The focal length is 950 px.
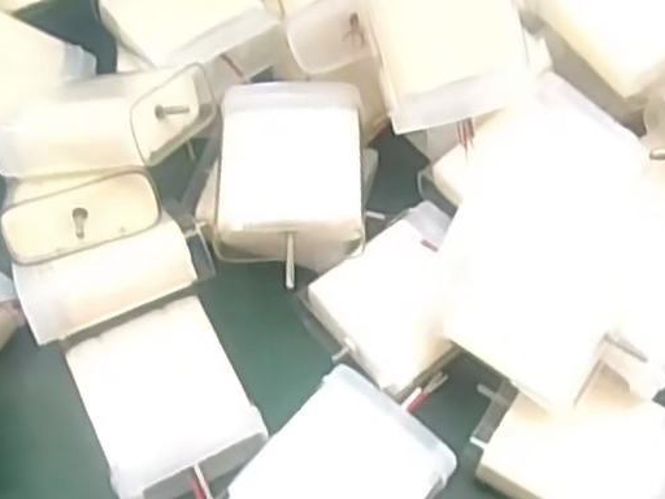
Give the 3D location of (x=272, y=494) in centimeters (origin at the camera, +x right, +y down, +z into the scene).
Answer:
(-1.5, 6.3, 24.3)

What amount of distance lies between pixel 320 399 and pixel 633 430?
83 millimetres

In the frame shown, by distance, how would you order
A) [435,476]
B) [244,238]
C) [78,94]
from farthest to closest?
[78,94] → [244,238] → [435,476]

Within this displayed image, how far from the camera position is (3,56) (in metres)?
0.293

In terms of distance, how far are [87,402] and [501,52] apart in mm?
148

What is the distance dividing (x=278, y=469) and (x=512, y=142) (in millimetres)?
110

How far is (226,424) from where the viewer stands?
254 millimetres

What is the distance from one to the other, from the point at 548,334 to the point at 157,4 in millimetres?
160

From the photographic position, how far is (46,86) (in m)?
0.297

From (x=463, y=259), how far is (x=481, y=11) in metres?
0.069

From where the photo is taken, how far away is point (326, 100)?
0.277 meters

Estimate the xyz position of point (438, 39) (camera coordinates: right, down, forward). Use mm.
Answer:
(29, -57, 259)

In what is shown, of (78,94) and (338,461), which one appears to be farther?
(78,94)

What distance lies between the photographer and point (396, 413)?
0.250 m

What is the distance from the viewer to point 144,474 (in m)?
0.246

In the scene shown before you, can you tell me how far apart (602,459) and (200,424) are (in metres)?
0.106

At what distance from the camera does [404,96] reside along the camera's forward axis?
0.854ft

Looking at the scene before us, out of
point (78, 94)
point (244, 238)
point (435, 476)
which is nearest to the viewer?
point (435, 476)

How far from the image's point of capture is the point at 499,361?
243 mm

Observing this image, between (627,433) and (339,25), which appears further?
(339,25)

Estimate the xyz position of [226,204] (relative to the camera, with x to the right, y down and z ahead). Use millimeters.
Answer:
(-30, -13, 267)

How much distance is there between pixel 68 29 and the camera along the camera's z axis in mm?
314

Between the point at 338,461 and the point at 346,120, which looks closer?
the point at 338,461
